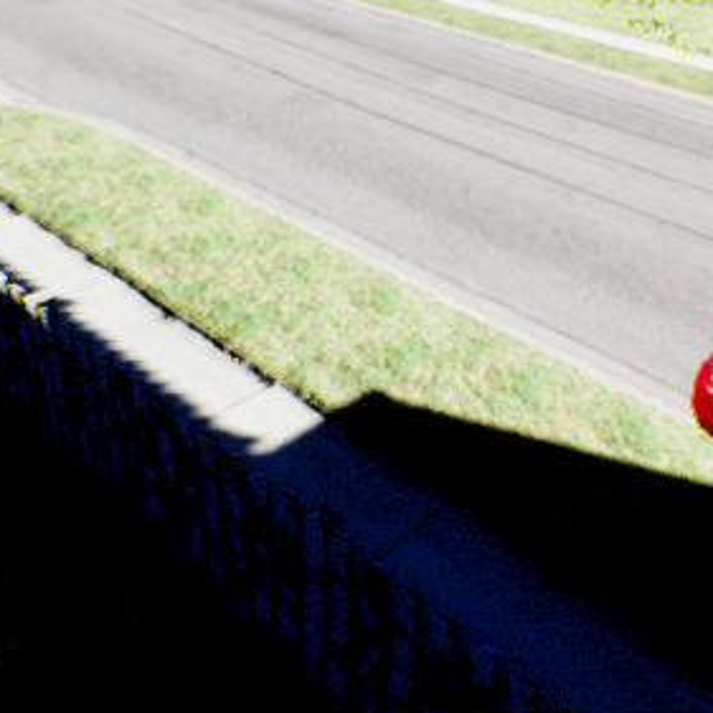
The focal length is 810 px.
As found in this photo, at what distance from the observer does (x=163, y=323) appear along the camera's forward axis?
23.5 ft

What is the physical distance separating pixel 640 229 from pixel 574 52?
27.2 feet

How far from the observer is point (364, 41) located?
52.6 ft

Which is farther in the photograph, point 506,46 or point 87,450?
point 506,46

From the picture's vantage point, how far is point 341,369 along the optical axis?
6.65 metres

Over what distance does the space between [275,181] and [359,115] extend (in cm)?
286

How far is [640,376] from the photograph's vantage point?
22.5 feet

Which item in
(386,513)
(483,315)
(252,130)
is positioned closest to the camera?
(386,513)

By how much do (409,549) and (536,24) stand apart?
52.8 feet

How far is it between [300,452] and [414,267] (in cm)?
314

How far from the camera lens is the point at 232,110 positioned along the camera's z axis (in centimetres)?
1215

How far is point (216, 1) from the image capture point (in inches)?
722

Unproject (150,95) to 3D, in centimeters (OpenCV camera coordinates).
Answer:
(-305, -398, 1248)

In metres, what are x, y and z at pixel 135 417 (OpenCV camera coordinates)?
(-1.20, 0.33, 4.74)

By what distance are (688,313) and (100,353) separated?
561 cm

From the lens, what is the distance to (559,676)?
4.39m

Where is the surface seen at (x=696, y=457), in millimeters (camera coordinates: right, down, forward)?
(2528, 747, 5817)

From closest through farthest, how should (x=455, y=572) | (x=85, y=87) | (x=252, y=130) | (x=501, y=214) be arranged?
(x=455, y=572)
(x=501, y=214)
(x=252, y=130)
(x=85, y=87)

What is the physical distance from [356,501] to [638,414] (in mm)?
2387

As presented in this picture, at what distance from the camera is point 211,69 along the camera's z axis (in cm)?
1376

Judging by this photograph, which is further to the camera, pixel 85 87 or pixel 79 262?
pixel 85 87

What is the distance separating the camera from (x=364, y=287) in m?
7.73
